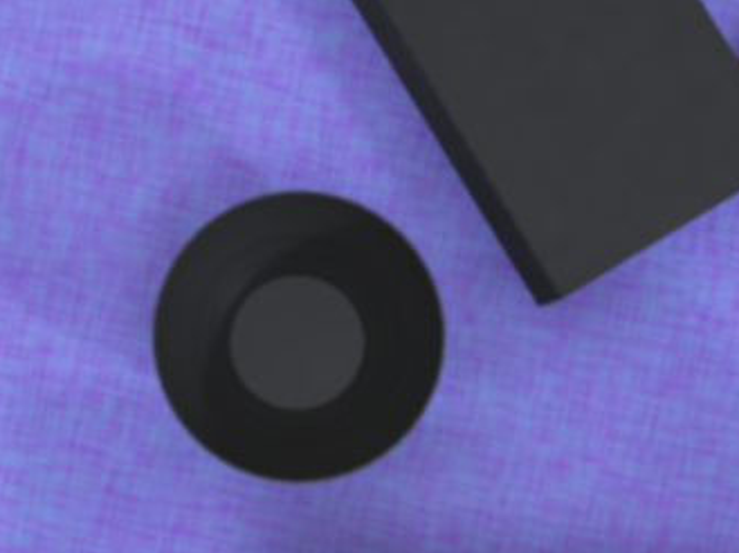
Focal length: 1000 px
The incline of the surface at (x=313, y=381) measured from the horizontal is 0°.
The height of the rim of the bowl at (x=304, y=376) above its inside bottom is 4 centimetres.
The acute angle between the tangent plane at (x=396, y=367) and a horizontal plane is 56°.
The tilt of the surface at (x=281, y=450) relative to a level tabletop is 59°.
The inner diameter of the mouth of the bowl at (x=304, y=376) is 10 centimetres.
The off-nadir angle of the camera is 8°.
